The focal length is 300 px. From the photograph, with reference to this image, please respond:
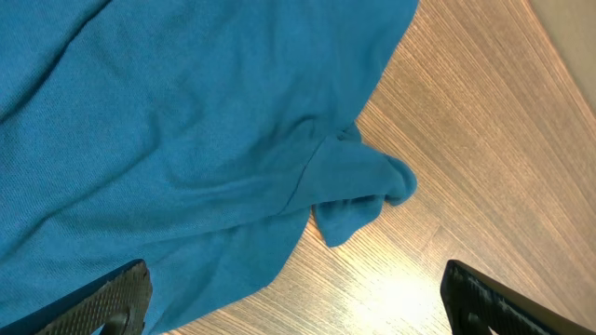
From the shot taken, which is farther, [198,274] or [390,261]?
[390,261]

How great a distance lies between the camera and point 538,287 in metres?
0.391

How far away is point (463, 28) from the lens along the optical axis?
328 mm

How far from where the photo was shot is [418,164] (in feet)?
1.022

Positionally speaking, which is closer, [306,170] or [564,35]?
[306,170]

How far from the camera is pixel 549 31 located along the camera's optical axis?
0.376m

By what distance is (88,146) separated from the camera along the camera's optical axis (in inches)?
7.35

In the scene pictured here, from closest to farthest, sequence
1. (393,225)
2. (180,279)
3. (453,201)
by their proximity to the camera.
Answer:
(180,279) < (393,225) < (453,201)

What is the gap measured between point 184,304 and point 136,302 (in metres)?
0.155

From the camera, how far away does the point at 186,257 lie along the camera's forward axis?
0.733 ft

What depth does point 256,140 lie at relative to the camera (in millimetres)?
233

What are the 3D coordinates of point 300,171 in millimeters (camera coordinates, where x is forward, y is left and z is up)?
(219, -1, -2)

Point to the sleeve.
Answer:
[362, 201]

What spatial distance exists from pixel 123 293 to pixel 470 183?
1.162 feet

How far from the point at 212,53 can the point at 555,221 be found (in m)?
0.469

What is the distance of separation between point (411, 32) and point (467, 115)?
114 millimetres

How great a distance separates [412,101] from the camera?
30.6 cm

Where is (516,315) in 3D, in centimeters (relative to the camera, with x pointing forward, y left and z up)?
(6.4, -4.6, -3.2)
